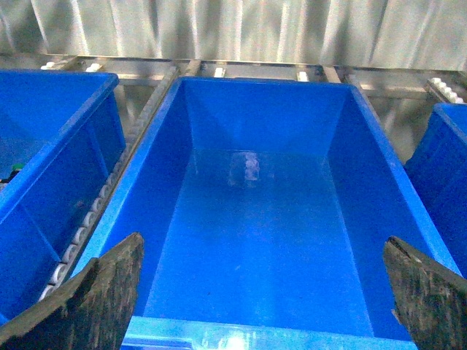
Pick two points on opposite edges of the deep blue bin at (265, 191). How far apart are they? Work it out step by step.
Actual size ≈ 36.2 cm
Edge pixels: (104, 213), (427, 213)
Size in the image = 427 - 104 = 323 px
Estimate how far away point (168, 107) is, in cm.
53.5
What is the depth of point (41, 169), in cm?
38.3
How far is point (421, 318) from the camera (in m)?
0.084
